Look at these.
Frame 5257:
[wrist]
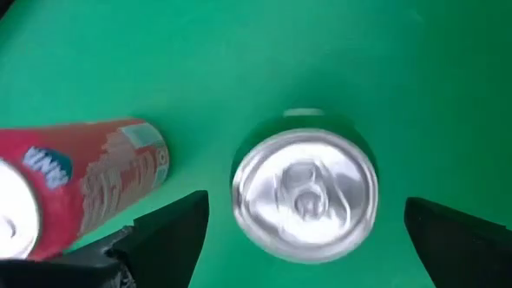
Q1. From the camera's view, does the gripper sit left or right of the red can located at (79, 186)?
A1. right

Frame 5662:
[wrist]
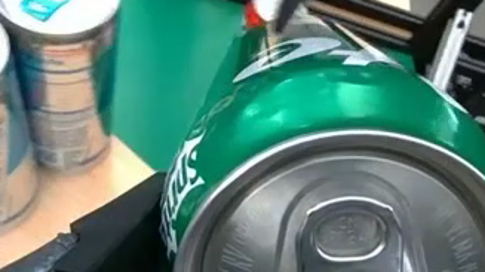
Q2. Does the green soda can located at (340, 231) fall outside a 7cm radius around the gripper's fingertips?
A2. no

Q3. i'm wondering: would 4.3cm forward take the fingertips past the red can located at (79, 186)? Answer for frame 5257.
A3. yes

